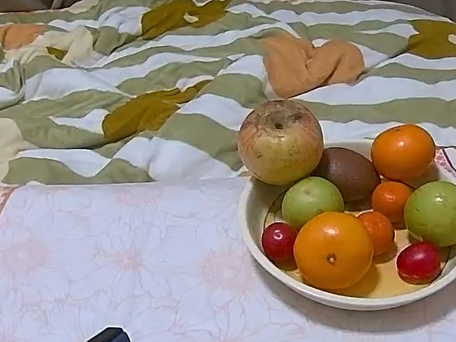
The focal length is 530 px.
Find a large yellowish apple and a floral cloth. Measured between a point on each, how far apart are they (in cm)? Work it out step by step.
Large yellowish apple: at (280, 141), depth ≈ 42.1 cm
Floral cloth: at (145, 283), depth ≈ 41.5 cm
Difference in the image plane ≈ 16.0 cm
Depth difference = 42.1 - 41.5 = 0.6 cm
Total distance = sqrt(difference in the image plane^2 + depth difference^2) = sqrt(16.0^2 + 0.6^2) = 16.0 cm
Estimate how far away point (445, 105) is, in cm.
93.4
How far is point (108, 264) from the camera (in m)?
0.43
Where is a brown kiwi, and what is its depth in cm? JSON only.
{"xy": [350, 174], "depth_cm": 45.9}
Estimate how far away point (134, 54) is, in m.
1.09
